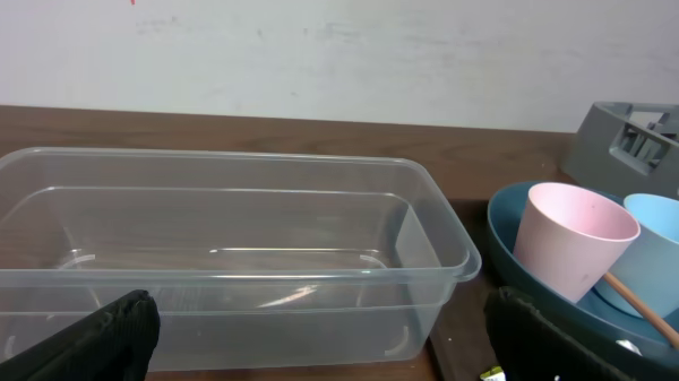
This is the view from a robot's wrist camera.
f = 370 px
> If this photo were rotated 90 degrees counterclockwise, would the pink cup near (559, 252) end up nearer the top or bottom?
Top
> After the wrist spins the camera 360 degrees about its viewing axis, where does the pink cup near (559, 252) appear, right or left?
Right
